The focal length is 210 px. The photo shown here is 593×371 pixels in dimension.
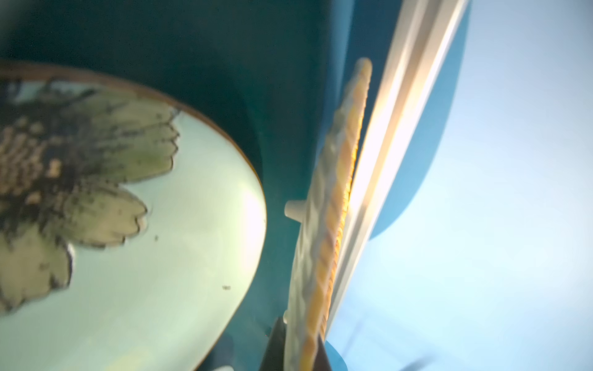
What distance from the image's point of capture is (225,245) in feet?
0.485

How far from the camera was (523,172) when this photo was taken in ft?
0.521

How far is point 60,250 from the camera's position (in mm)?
78

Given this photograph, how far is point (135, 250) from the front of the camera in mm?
102

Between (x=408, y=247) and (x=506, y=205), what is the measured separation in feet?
0.327

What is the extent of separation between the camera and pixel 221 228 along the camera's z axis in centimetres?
13.8

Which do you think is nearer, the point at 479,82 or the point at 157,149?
the point at 157,149

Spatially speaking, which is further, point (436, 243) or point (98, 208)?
point (436, 243)

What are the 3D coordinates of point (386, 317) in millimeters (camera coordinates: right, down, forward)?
(159, 172, 349)

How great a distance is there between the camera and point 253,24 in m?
0.116

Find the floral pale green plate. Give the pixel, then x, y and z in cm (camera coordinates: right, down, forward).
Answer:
(161,257), at (-7.3, 2.6, 11.5)

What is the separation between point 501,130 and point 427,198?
0.244 ft

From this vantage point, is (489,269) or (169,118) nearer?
(169,118)

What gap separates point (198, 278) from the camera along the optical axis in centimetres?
14.5

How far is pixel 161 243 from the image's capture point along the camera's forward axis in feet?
0.366

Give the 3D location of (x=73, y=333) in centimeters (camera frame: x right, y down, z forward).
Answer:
(-10.0, 5.3, 9.4)

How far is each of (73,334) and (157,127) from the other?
96 millimetres

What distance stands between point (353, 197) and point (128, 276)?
0.176 meters
